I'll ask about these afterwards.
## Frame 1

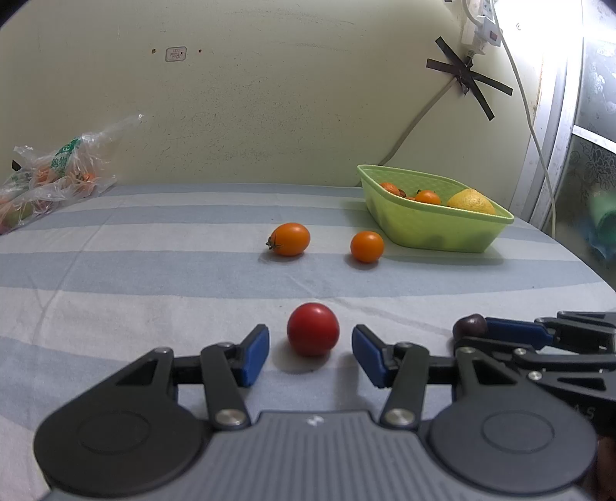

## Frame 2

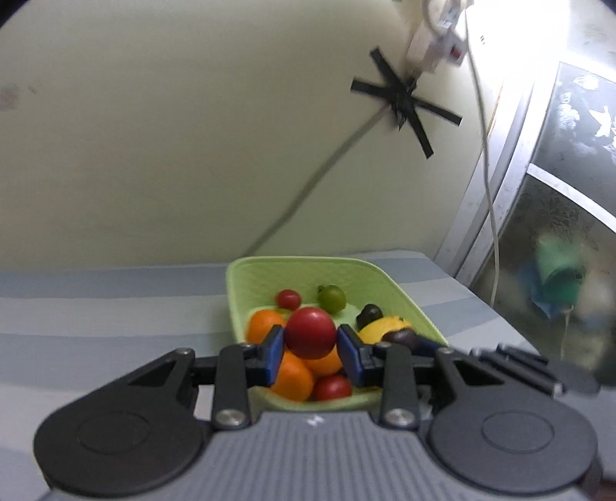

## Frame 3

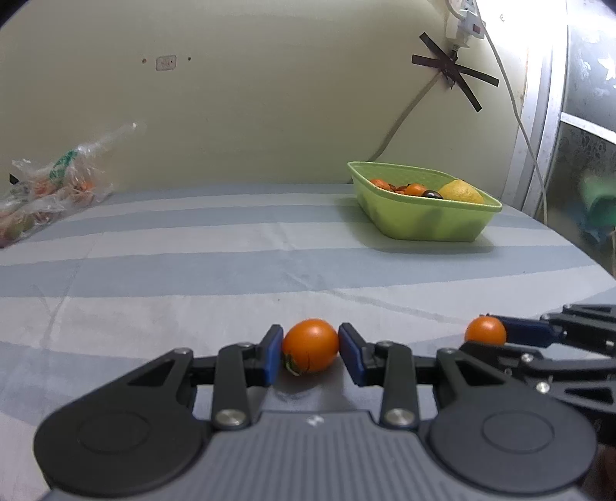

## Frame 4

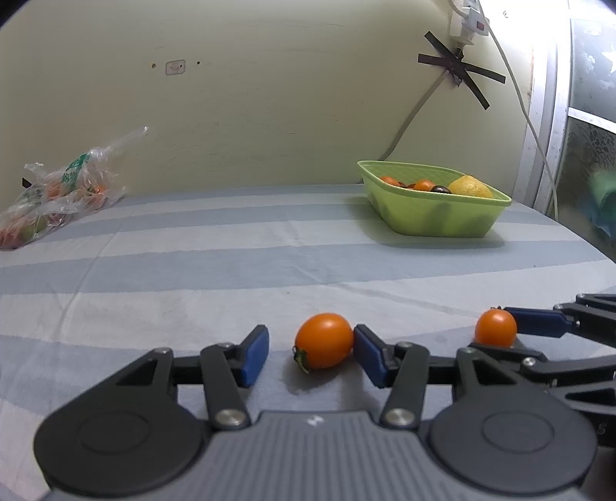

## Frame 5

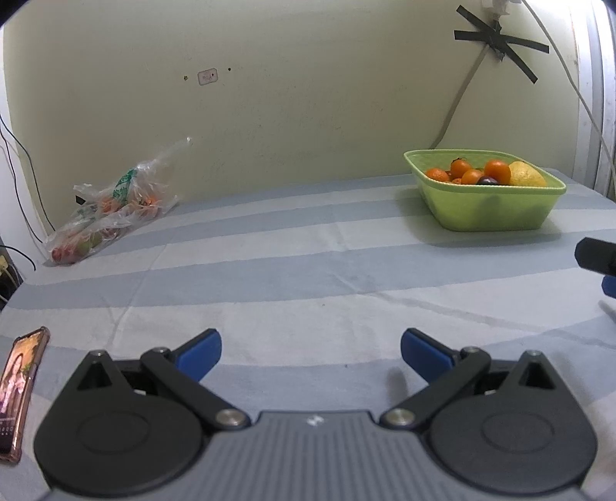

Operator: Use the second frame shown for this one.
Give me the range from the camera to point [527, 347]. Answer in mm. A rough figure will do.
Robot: The range from the camera to point [527, 347] is 344 mm.
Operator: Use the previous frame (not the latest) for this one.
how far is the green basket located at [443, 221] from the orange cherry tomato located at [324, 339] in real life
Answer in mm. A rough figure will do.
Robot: The segment joining the orange cherry tomato located at [324, 339] and the green basket located at [443, 221] has a length of 219 mm.
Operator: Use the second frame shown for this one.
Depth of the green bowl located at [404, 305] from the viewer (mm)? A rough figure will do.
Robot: Measured from the camera, the green bowl located at [404, 305] is 288 mm away.
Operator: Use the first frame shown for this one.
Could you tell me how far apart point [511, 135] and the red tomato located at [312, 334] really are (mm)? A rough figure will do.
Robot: Measured in 3D, the distance from point [511, 135] to the red tomato located at [312, 334] is 659 mm.
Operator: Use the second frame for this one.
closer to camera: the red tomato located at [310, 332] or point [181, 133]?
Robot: Looking at the red tomato located at [310, 332] and point [181, 133], what sits nearer the lens is the red tomato located at [310, 332].
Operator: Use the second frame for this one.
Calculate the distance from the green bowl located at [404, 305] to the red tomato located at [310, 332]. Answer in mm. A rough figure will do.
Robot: The Euclidean distance from the green bowl located at [404, 305] to the red tomato located at [310, 332] measures 172 mm.
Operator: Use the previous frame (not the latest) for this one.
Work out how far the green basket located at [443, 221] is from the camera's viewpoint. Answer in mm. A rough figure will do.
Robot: The z-distance from the camera to the green basket located at [443, 221] is 291 mm.
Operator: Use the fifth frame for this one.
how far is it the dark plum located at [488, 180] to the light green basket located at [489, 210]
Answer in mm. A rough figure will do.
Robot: The straight-line distance between the dark plum located at [488, 180] and the light green basket located at [489, 210] is 29 mm.
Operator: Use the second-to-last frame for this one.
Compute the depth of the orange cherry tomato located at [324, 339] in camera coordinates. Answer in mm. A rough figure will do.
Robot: The camera is separated from the orange cherry tomato located at [324, 339] by 143 mm.
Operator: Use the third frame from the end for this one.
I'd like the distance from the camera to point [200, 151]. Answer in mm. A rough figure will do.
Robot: The camera depth at point [200, 151] is 427 mm.
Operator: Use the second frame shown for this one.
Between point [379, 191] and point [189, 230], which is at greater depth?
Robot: Of point [379, 191] and point [189, 230], the more distant from the viewpoint is point [379, 191].
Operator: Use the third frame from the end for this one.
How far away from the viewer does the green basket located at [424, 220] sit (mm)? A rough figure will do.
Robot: The range from the camera to the green basket located at [424, 220] is 288 mm.
